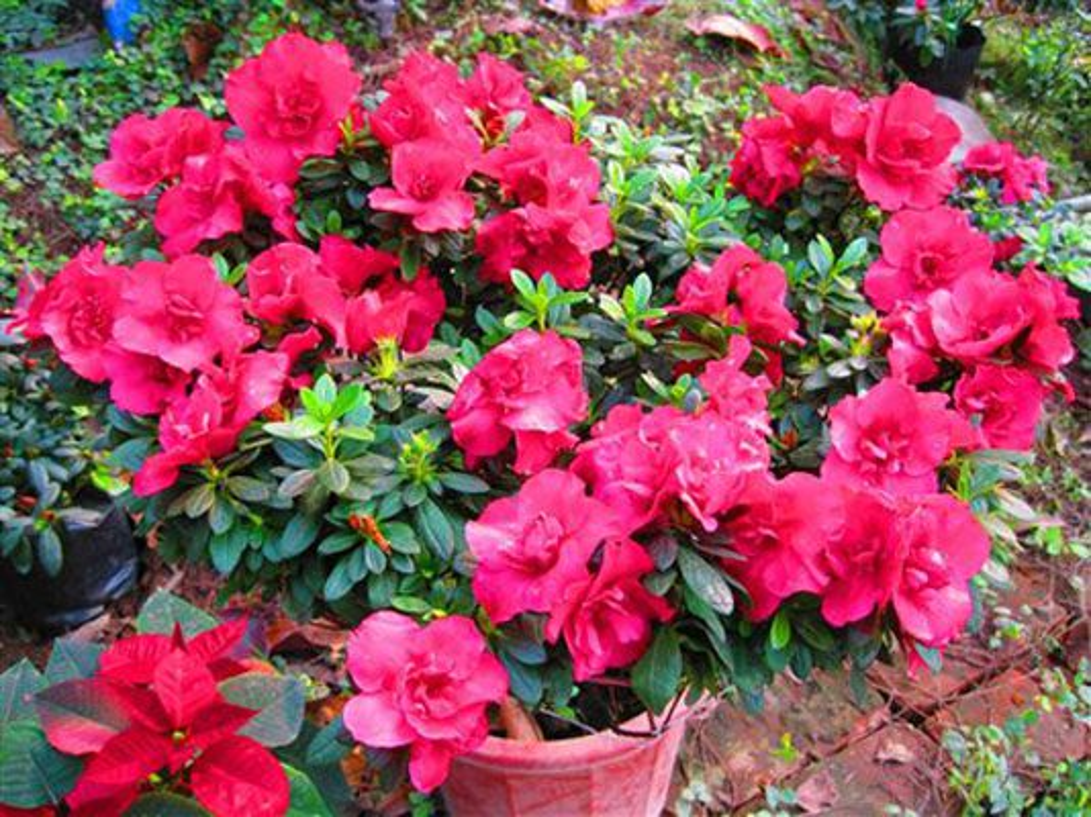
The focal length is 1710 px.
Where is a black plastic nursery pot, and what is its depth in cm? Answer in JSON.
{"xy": [942, 68], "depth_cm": 179.1}
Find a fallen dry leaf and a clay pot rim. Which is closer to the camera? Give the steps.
Fallen dry leaf: at (734, 31), depth ~ 169.7 cm
Clay pot rim: at (579, 744), depth ~ 91.9 cm
Comparison: 91.9 < 169.7
Closer: clay pot rim
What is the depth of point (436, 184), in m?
0.898
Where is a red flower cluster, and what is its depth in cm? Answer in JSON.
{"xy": [248, 166], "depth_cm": 91.3}
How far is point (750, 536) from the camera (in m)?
0.777
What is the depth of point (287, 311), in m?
0.868
